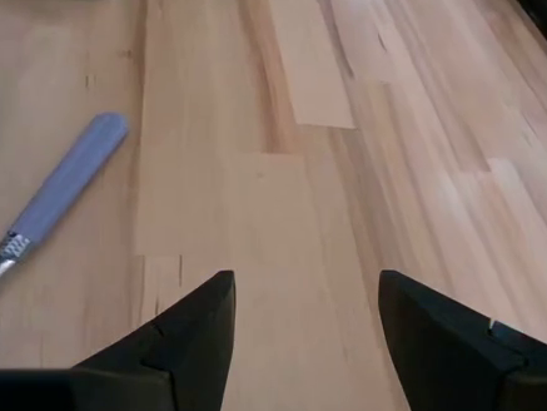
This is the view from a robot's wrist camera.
From where the camera stands, is the point at (439, 115) or the lavender handle at (65, 182) closer?

lavender handle at (65, 182)

If I'm looking through this camera, how far away is the point at (398, 55)? Give it in cm.

32.7

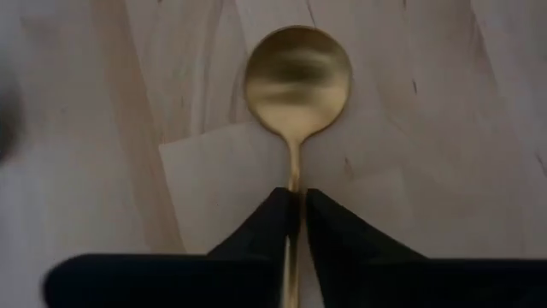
If I'm looking through this camera, how far away is the gold spoon at (297, 73)? Give it in cm.

10.0

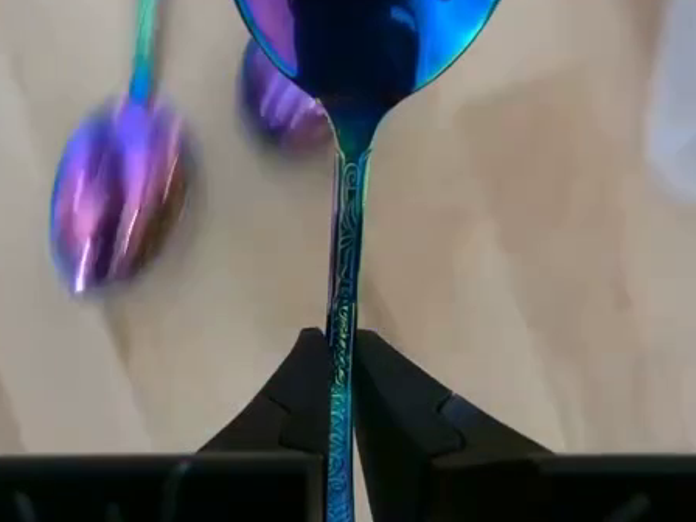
If I'm looking through this camera, how far away is the purple-blue spoon at (353, 44)? Give it in cm.

8.5

